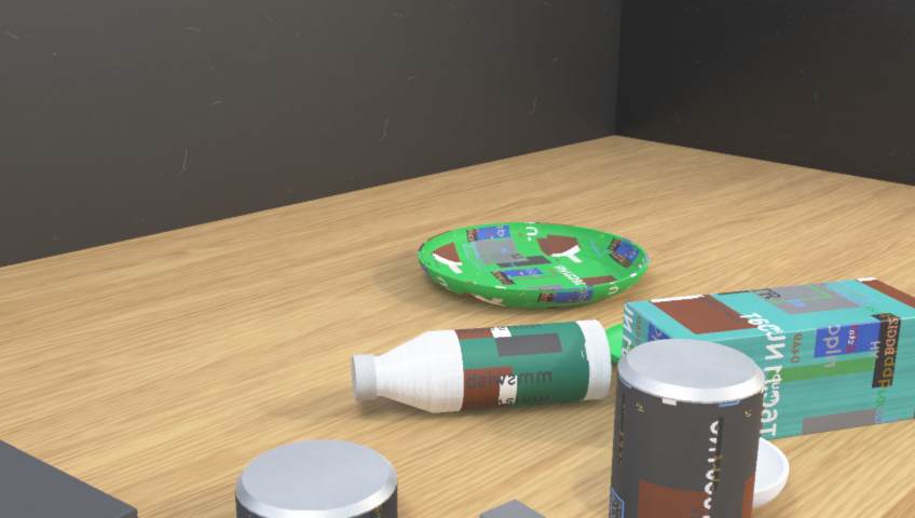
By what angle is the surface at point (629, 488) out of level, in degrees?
90

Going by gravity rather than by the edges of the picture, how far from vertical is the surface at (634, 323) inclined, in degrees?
0

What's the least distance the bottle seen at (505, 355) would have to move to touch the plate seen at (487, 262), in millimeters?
121

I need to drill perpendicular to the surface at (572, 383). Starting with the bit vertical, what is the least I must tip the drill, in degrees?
81

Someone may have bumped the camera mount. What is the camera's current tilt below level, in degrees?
17

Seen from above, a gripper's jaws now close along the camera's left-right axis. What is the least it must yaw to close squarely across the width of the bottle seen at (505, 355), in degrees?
78

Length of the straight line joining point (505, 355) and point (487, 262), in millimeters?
330

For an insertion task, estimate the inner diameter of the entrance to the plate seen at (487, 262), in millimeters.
203

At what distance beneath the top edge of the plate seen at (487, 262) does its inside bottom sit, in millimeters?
23

